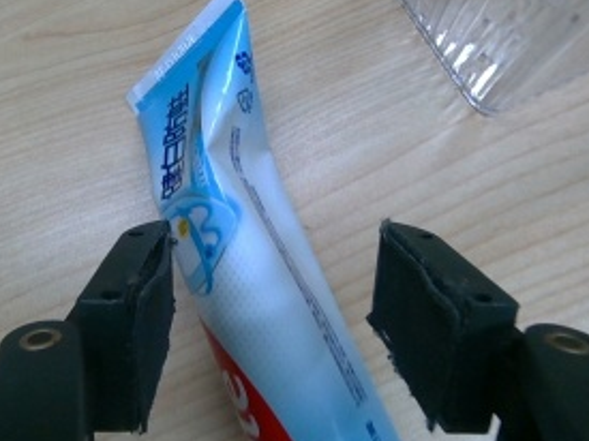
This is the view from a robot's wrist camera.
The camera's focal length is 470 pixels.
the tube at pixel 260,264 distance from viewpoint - 0.117 meters
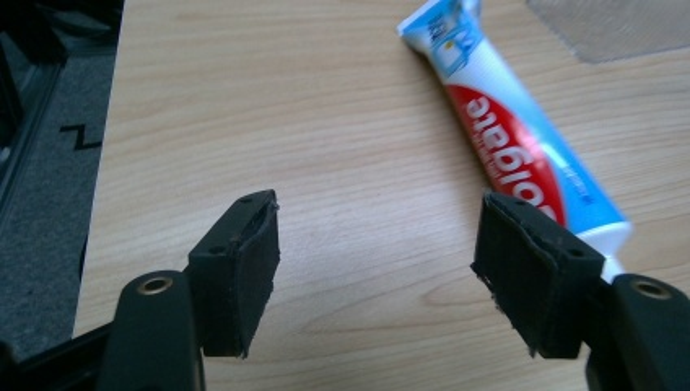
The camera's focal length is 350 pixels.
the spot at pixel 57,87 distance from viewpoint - 1.071 meters
